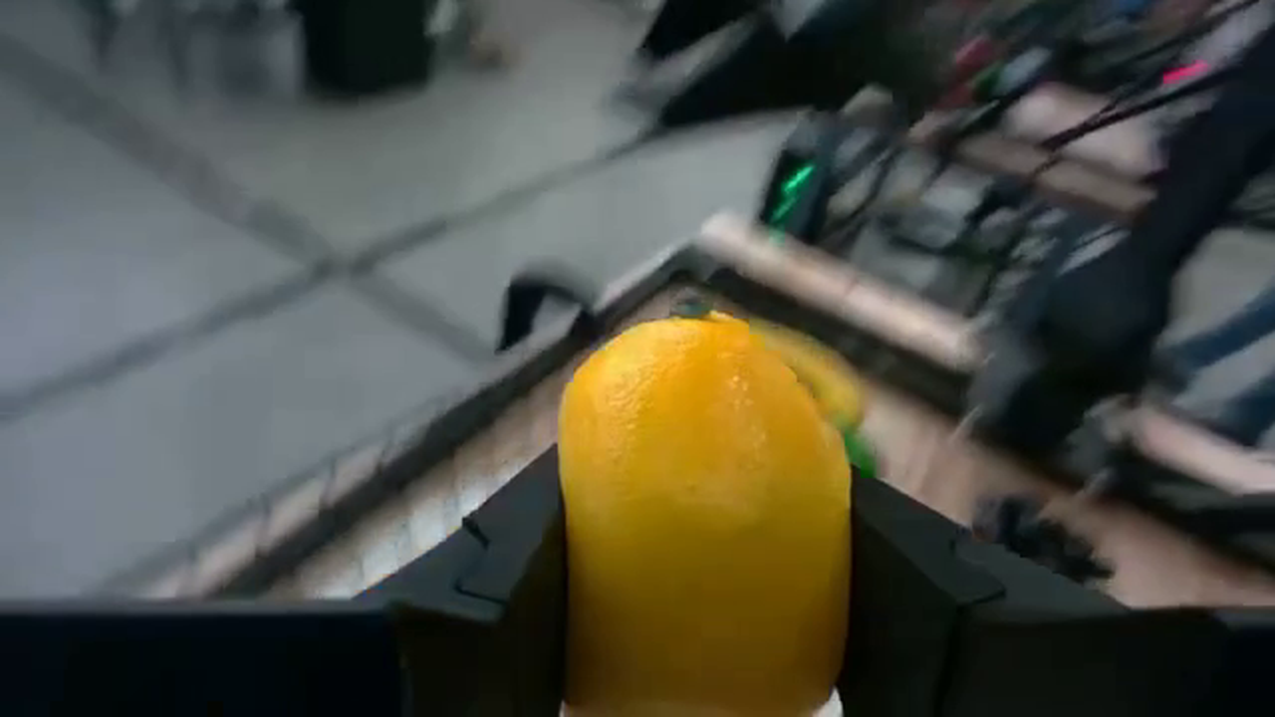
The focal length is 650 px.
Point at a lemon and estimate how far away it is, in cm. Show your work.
Pixel: (702, 455)
Edge pixels: (566, 513), (847, 513)
Size in pixels = 847 - 566 = 281 px
True size ≈ 3.6 cm
Distance = focal length × true size / size in pixels = 650 × 3.6 / 281 = 8.3 cm
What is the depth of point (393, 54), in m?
3.149
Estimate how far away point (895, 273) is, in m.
2.438
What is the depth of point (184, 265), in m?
1.946
